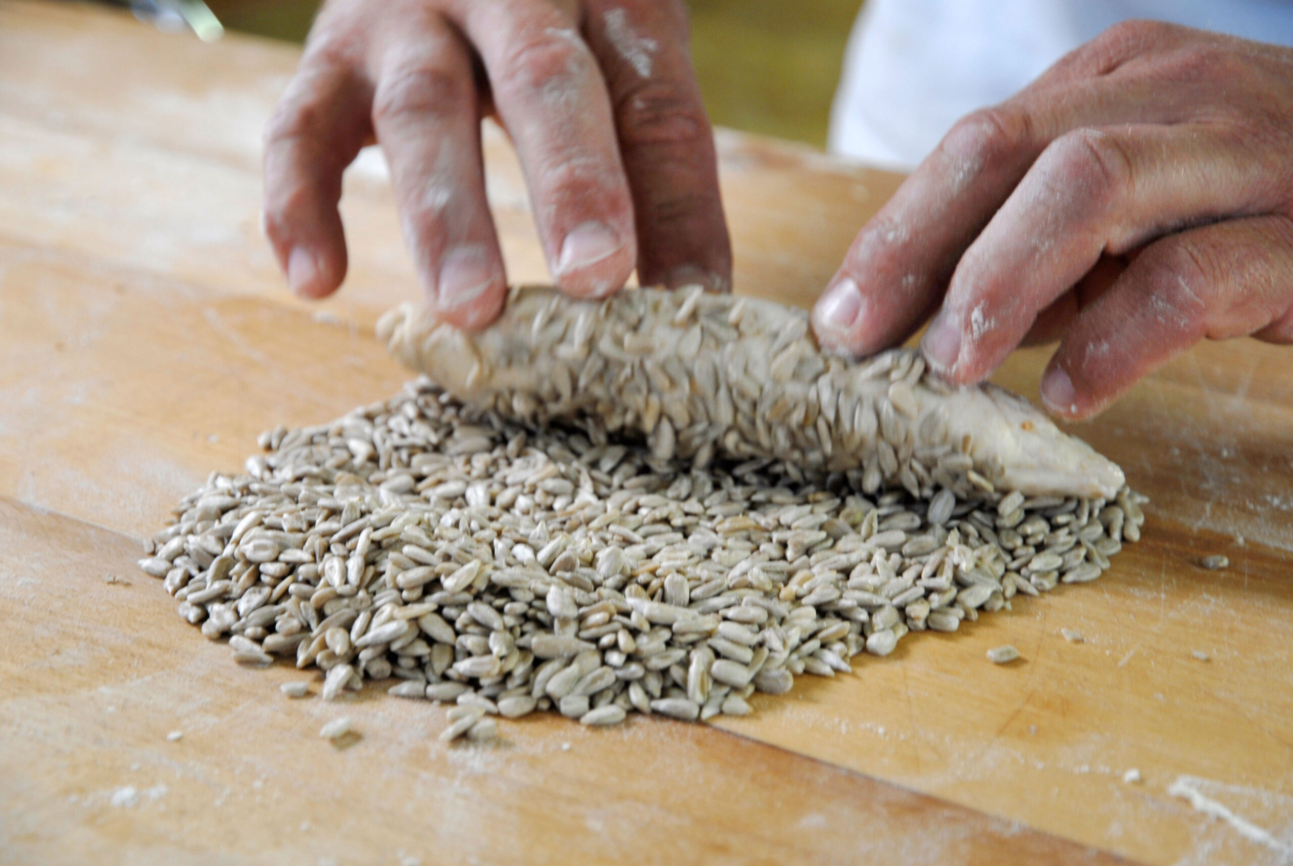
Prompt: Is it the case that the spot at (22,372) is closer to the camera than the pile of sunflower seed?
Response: no

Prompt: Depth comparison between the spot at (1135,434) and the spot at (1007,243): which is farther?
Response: spot at (1135,434)

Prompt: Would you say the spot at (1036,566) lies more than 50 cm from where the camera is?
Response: no

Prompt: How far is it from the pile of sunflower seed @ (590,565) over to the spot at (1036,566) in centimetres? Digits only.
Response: 9.5

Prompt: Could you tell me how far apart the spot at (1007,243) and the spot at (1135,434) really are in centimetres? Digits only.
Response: 8.9

